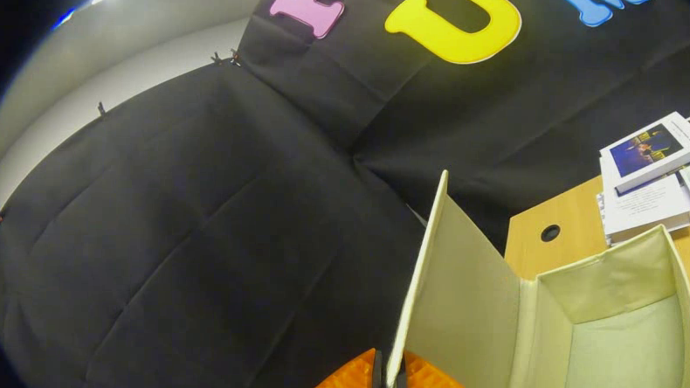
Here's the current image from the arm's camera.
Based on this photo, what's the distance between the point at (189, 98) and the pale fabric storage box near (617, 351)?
Roughly 1253 mm.
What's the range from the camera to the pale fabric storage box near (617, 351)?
Roughly 196 mm.
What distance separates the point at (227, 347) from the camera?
Roughly 505 mm.
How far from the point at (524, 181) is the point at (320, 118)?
Roughly 711 mm.
